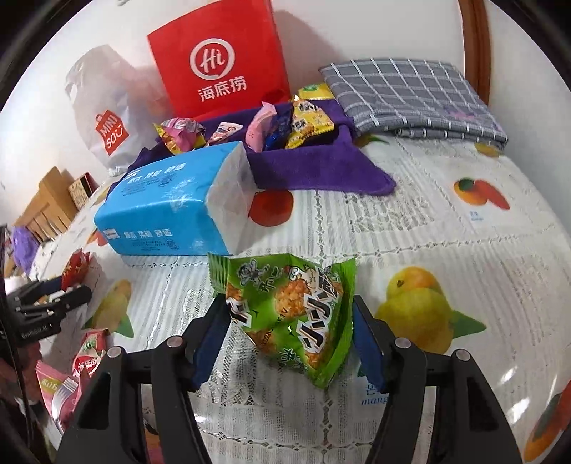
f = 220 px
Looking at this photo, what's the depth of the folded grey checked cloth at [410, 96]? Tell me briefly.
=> The folded grey checked cloth at [410, 96] sits 27.7 cm from the camera.
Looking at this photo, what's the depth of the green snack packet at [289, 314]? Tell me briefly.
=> The green snack packet at [289, 314] sits 9.3 cm from the camera.
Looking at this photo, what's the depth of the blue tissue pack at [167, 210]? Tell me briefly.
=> The blue tissue pack at [167, 210] sits 13.6 cm from the camera.
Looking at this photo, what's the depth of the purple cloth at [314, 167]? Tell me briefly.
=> The purple cloth at [314, 167] sits 18.9 cm from the camera.
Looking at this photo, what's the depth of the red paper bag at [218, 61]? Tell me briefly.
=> The red paper bag at [218, 61] sits 26.5 cm from the camera.
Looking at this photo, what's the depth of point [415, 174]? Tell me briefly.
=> Point [415, 174] sits 19.5 cm from the camera.
